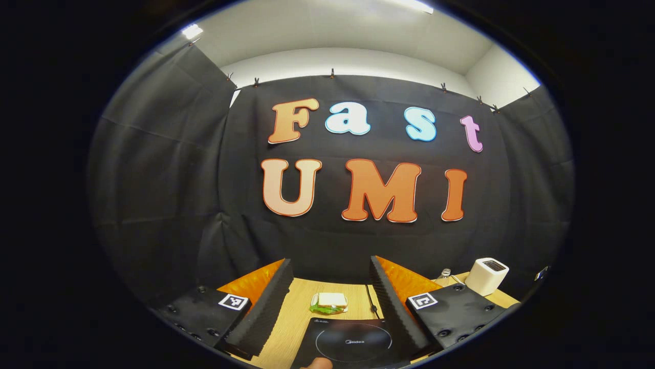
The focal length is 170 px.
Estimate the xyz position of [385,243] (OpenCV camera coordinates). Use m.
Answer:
(0.260, 0.285, 0.653)

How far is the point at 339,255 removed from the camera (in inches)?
27.01

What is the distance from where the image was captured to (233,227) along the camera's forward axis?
75.3 centimetres

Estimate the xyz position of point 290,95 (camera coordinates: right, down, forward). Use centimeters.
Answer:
(-24.0, -68.7, 91.5)

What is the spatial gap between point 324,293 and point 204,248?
1.994ft

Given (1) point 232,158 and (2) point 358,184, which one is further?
(1) point 232,158

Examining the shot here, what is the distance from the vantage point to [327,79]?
2.910ft

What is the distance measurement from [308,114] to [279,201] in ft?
1.834

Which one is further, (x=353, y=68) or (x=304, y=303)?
(x=353, y=68)

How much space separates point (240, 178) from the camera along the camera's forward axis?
83.4cm

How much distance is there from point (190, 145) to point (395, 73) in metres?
1.456

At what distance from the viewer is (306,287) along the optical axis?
603 mm

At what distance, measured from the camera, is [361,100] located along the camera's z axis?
811 mm

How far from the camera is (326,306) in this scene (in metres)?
0.433

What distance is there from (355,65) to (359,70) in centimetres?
9.5

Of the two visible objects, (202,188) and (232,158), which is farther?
(232,158)

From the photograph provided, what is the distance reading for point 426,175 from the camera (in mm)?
641
